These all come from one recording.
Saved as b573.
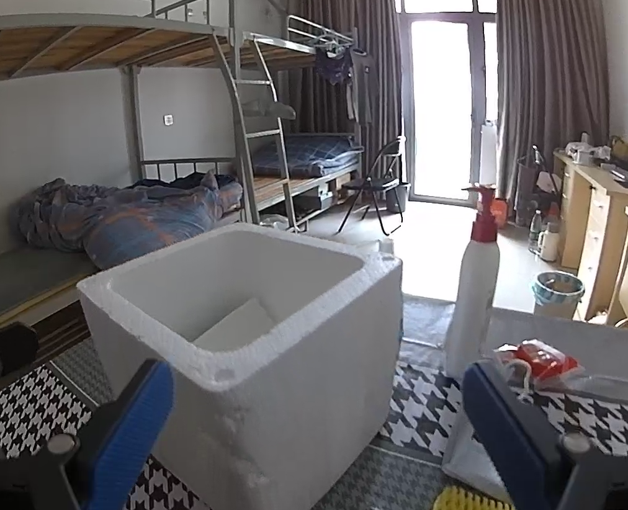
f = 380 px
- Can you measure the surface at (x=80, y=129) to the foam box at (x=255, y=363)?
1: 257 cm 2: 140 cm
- 1
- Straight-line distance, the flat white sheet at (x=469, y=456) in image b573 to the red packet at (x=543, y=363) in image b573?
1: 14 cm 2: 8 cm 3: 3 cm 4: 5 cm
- 1
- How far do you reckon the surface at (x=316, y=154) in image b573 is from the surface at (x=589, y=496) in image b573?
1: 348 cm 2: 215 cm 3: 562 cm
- 1
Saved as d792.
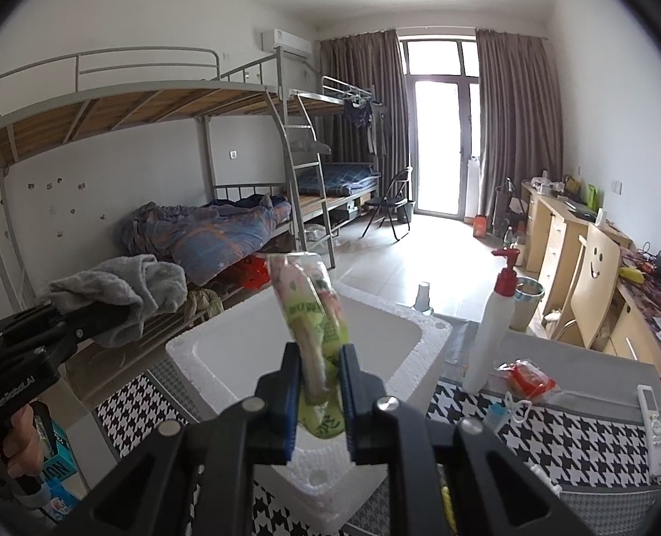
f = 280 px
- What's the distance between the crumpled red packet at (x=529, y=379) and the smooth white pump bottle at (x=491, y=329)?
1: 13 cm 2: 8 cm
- 1
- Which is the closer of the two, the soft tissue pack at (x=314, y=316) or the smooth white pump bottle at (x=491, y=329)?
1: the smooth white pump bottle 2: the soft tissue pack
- 2
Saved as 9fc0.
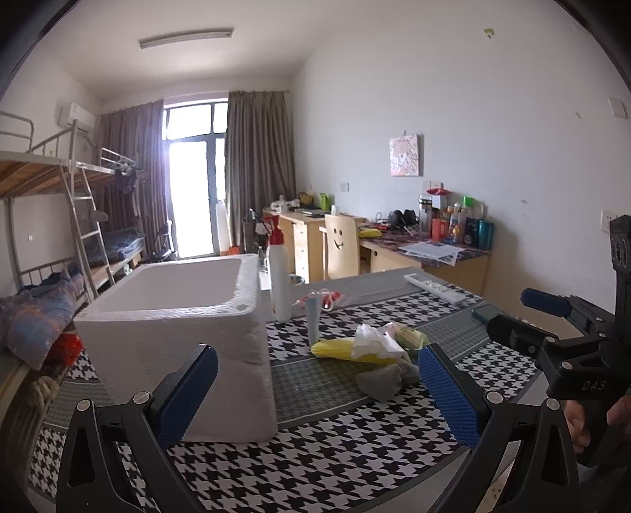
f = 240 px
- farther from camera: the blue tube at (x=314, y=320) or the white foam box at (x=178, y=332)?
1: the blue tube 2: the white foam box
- 1
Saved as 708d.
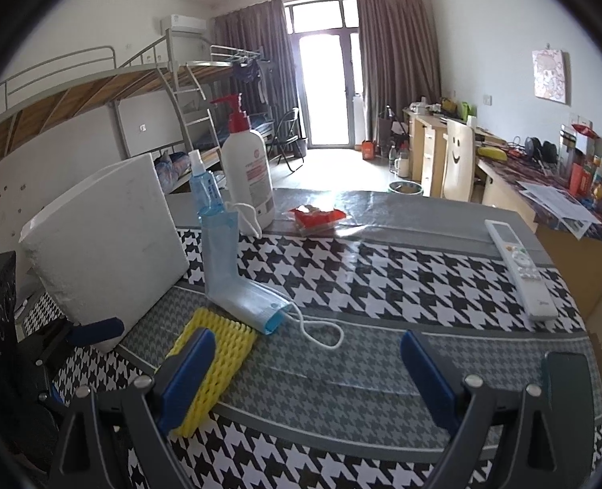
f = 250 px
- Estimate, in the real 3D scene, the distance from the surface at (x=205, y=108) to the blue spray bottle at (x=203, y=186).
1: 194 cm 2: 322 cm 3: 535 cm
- 1
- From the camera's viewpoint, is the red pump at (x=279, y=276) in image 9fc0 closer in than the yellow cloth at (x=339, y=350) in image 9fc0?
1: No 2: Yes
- 1
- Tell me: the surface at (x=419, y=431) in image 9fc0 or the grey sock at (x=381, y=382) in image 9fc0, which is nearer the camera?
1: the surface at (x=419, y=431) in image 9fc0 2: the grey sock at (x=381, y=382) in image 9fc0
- 1
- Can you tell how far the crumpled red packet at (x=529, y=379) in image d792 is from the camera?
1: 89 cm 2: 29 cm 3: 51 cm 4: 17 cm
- 2
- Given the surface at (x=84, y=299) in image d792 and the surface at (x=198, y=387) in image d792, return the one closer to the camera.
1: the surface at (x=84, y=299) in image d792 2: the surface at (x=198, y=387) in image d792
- 1
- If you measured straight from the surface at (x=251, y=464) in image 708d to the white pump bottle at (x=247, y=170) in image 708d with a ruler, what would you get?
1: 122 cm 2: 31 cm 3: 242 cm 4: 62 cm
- 2
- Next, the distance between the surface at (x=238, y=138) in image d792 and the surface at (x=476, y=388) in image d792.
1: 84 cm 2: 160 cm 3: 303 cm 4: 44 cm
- 3
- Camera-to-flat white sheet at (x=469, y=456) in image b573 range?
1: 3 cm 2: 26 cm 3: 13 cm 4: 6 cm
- 2
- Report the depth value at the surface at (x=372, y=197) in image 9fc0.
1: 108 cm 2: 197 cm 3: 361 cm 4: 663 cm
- 2
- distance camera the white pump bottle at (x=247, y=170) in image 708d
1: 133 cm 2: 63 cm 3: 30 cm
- 3
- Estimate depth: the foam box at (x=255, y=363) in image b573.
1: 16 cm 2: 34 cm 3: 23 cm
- 1
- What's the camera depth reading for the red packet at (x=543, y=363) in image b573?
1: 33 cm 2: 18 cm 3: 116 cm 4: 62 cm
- 1
